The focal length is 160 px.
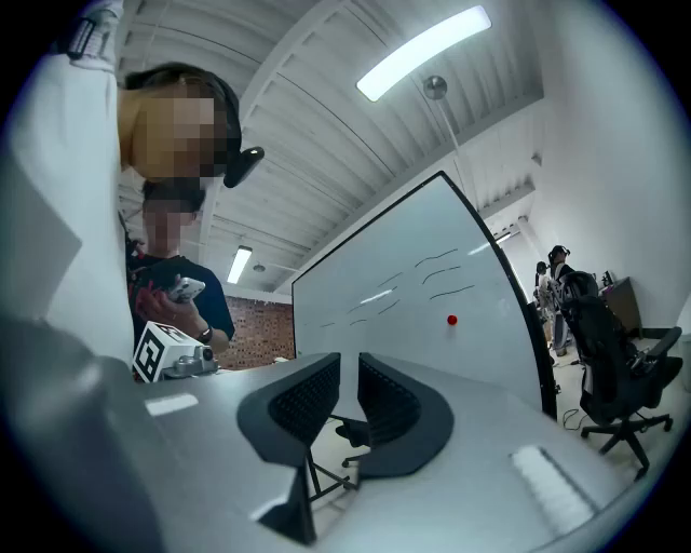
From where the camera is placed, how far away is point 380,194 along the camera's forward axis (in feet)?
6.204

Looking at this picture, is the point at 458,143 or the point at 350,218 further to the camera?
the point at 350,218

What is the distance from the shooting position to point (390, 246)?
65.4 cm

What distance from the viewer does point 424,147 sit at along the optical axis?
142.6 centimetres

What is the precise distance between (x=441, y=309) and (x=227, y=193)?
2322mm

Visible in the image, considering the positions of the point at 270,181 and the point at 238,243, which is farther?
the point at 238,243

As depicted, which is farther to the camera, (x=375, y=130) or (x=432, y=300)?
(x=375, y=130)

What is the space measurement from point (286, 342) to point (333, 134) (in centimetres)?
423.3

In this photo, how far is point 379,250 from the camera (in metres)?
0.692

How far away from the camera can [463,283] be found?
1.388ft

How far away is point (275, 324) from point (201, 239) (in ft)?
8.712

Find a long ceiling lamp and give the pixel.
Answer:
(422, 52)

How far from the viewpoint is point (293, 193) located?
5.884 feet

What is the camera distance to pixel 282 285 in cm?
371.4

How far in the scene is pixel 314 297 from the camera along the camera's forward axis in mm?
976

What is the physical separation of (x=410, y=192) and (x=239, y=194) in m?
1.957

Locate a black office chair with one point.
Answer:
(618, 378)

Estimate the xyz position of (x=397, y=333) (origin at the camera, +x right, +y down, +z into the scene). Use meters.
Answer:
(0.176, 0.207, 0.546)

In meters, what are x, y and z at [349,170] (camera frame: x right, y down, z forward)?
(0.015, -1.169, 1.647)
